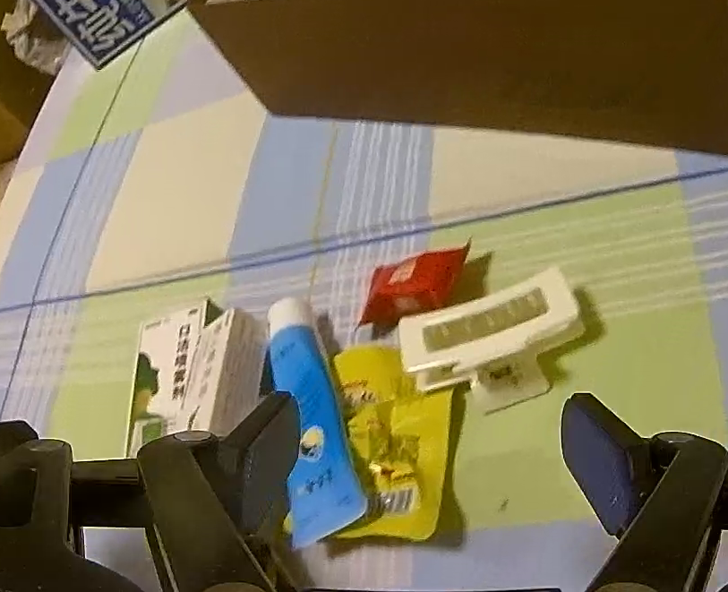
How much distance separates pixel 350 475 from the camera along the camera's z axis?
304mm

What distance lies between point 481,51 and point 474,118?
0.220 feet

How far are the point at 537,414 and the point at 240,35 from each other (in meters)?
0.304

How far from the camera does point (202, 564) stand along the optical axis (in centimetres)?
6.7

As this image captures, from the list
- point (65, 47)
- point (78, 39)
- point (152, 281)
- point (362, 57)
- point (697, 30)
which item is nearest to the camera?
point (697, 30)

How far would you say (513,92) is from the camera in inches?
14.07

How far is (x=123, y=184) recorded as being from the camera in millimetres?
560

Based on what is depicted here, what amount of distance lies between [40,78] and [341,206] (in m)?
1.173

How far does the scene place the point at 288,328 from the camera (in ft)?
1.212

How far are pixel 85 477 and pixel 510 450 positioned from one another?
0.818 feet

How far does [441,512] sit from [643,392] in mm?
110

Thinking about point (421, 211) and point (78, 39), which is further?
point (78, 39)

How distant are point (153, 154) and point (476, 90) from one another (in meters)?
0.314

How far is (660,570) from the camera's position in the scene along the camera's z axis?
6.1 centimetres

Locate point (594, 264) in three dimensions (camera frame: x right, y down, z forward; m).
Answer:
(0.119, -0.015, 0.333)

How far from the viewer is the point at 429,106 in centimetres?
40.7

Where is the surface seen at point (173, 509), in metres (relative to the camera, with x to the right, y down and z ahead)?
(-0.024, 0.027, 0.078)

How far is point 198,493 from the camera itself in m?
0.082

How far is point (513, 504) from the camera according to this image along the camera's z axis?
0.961ft

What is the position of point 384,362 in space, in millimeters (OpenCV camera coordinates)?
(10, 34, 344)

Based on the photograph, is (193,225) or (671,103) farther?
(193,225)

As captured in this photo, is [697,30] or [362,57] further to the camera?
[362,57]

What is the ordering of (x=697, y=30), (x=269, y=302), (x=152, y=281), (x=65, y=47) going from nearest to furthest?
(x=697, y=30), (x=269, y=302), (x=152, y=281), (x=65, y=47)
